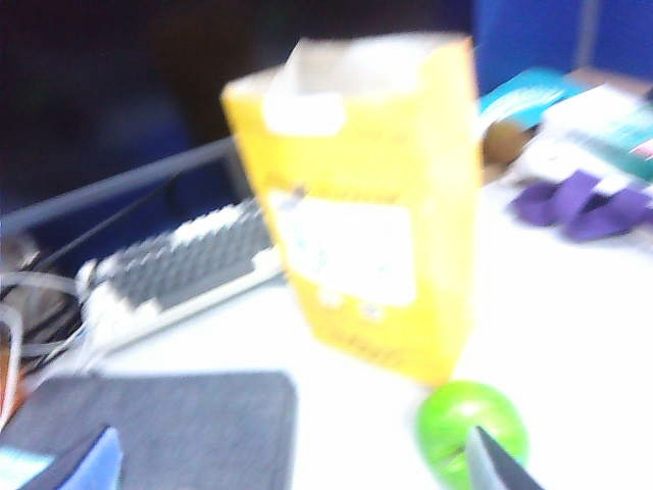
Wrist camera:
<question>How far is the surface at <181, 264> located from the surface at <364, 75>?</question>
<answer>roughly 33.6 cm</answer>
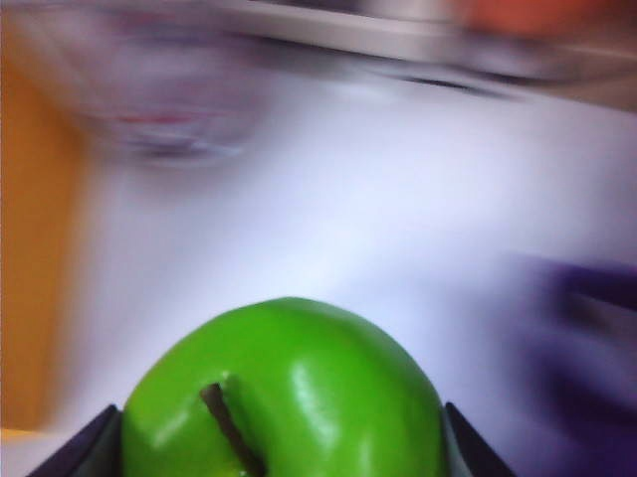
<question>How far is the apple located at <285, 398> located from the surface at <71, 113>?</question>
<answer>roughly 20.3 cm</answer>
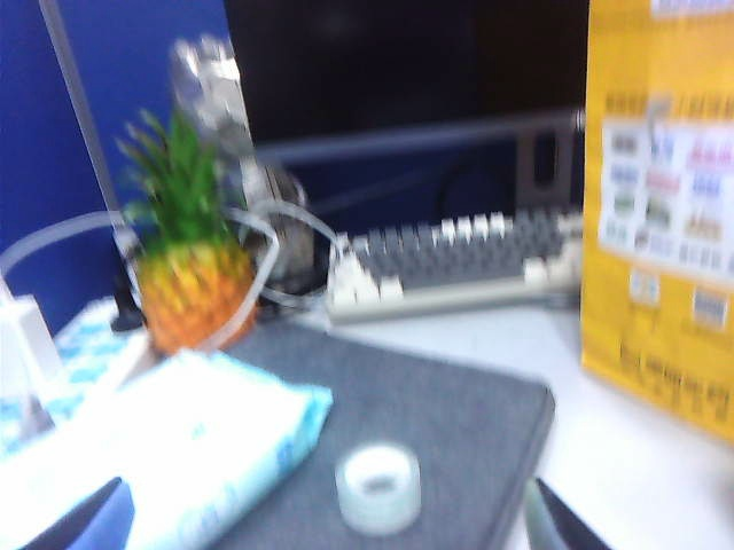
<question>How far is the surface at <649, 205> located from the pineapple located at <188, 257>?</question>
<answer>roughly 34.6 cm</answer>
